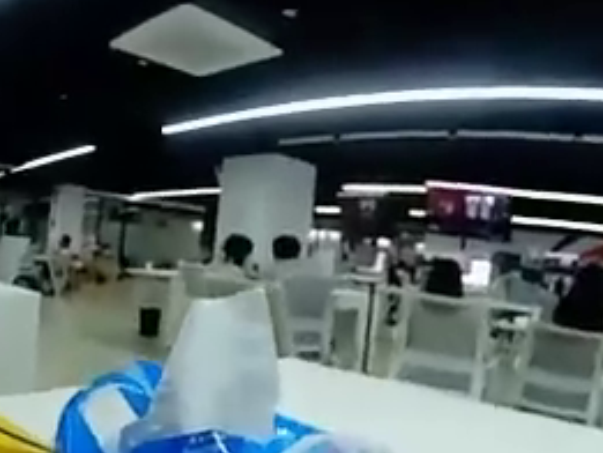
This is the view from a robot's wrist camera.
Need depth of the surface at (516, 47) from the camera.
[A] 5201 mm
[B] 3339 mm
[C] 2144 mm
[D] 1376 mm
[B] 3339 mm

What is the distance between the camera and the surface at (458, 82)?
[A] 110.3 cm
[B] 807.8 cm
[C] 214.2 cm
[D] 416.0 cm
[D] 416.0 cm

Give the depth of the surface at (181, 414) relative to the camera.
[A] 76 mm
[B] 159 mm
[B] 159 mm

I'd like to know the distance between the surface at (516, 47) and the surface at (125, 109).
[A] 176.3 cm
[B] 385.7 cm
[B] 385.7 cm

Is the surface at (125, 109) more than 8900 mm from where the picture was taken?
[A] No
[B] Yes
[A] No

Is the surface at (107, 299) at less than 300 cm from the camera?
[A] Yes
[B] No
[B] No

